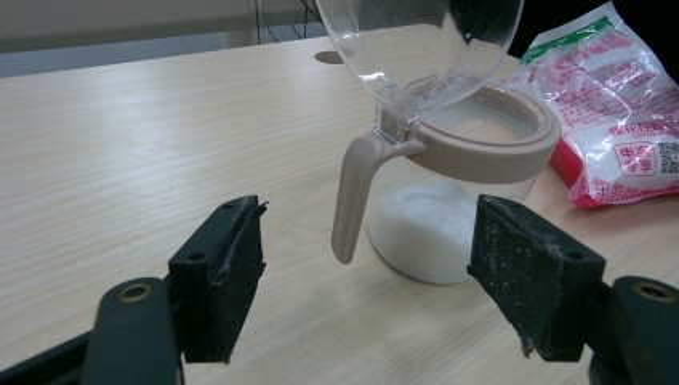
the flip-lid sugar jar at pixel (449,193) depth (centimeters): 15.4
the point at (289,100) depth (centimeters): 35.7
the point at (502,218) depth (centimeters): 8.6
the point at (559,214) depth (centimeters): 25.1
